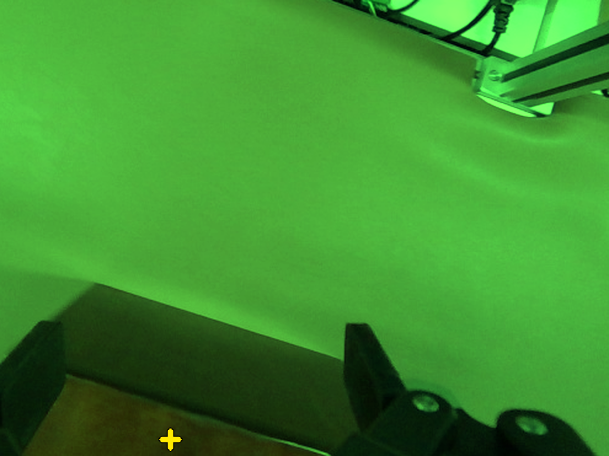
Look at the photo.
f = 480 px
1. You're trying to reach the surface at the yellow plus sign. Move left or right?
Pretty sure it's left.
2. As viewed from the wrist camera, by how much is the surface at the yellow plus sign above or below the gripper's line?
I'd say 3.8 inches down.
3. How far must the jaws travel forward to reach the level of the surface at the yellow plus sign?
Still 3.5 inches.
